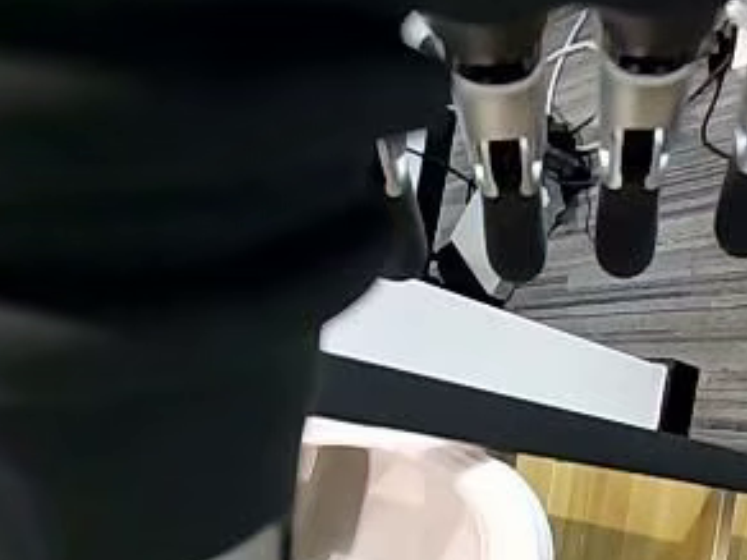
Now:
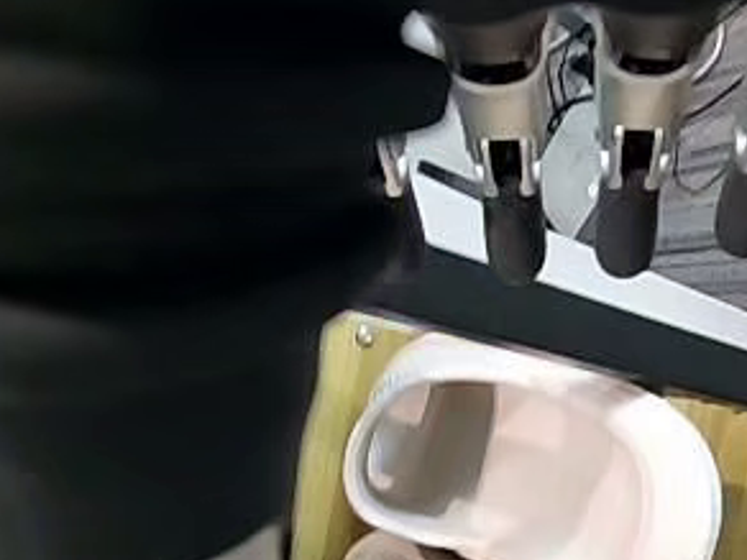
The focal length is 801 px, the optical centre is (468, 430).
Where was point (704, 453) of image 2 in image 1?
[535, 511]
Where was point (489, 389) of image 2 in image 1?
[365, 453]
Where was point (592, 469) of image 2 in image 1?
[445, 527]
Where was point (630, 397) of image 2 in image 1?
[476, 462]
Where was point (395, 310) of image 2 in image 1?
hidden
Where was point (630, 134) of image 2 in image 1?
on the gripper
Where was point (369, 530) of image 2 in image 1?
out of view
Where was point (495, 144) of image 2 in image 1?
on the gripper
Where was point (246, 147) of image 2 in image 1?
on the gripper
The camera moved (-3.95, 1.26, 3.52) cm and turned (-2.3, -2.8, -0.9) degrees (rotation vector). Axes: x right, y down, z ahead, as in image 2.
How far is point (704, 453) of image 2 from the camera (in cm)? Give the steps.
Same point in image 1: (535, 511)
Lens distortion: small
Corrected for the turn = (535, 511) rotated by (2.3, 2.8, 0.9) degrees = (573, 480)
Parallax in x = 573 - 704 = -131 px
Pixels from centre = 573 - 468 = 105 px
Depth = (focal length × move right - pixels from centre × move ahead) / parallax = (801 × (-3.95) - 105 × 3.52) / (-131) = (-3163.95 - 369.6) / (-131) = -3533.55 / (-131) = 27.0 cm
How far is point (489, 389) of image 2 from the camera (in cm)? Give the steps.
Same point in image 1: (365, 453)
Lens distortion: small
Corrected for the turn = (365, 453) rotated by (2.3, 2.8, 0.9) degrees = (405, 419)
Parallax in x = 405 - 489 = -84 px
Pixels from centre = 405 - 468 = -63 px
Depth = (focal length × move right - pixels from centre × move ahead) / parallax = (801 × (-3.95) - (-63) × 3.52) / (-84) = (-3163.95 - (-221.76)) / (-84) = -2942.19 / (-84) = 35.0 cm
